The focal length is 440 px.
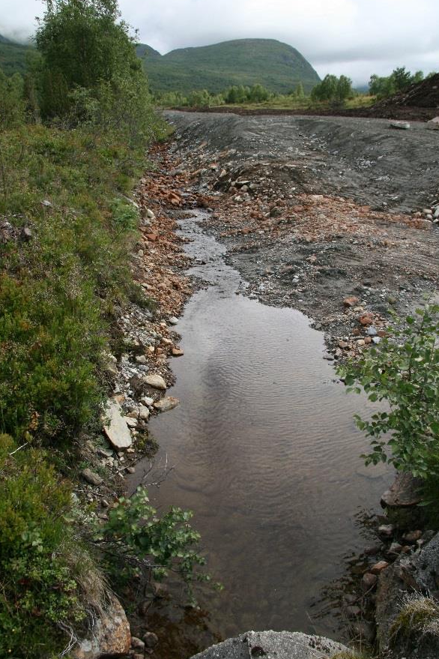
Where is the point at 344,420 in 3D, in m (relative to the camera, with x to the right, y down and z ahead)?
(2.14, 1.56, 7.42)

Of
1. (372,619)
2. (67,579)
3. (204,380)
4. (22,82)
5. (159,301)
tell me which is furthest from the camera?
(22,82)

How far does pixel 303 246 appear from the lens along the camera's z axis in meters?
14.2

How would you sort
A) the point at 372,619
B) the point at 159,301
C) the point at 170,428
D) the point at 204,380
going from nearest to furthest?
1. the point at 372,619
2. the point at 170,428
3. the point at 204,380
4. the point at 159,301

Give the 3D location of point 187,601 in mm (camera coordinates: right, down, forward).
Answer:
(-326, 2788, 4449)

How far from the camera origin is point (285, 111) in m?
44.7

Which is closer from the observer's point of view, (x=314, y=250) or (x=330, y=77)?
(x=314, y=250)

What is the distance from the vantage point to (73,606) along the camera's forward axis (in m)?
3.47

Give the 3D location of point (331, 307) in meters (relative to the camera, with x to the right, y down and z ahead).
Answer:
(2.88, -0.58, 11.20)

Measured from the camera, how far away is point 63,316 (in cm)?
651

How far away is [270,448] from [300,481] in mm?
774

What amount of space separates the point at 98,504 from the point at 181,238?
41.1 ft

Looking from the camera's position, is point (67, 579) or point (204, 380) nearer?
point (67, 579)

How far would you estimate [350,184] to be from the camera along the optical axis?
19.8 metres

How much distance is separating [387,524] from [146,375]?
4700 mm

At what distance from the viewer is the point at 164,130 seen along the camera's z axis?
106ft

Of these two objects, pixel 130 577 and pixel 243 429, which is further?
pixel 243 429

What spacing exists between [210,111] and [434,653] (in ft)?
191

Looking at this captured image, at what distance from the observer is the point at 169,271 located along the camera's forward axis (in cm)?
1337

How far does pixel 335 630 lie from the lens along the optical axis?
4242 millimetres

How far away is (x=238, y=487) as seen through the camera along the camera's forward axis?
19.6 ft

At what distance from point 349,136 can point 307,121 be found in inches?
276

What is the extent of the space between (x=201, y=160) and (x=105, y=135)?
9607 mm
